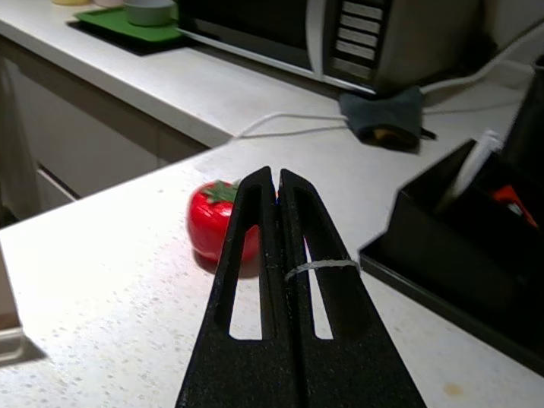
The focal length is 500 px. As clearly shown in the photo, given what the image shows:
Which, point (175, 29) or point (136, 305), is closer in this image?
point (136, 305)

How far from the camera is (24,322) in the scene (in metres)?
0.377

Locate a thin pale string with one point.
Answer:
[321,264]

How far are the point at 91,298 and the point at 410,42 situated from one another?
614 mm

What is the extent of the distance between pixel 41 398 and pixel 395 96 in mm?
660

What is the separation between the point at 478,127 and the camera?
2.631ft

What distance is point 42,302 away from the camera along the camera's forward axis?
15.56 inches

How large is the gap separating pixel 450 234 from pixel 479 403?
0.417ft

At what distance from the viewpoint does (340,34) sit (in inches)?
30.58

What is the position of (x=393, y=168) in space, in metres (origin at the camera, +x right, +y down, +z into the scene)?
(0.157, -0.046, 0.658)

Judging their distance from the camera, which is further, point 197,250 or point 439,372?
point 197,250

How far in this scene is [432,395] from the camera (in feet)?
1.208

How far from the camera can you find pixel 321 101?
2.695 ft

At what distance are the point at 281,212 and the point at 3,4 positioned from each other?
4.525ft

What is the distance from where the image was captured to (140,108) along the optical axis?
0.821 meters

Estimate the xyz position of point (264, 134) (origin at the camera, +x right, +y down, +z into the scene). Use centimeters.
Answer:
(-1.1, -9.8, 70.1)

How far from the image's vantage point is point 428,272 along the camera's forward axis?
438 mm

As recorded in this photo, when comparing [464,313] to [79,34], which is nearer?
[464,313]
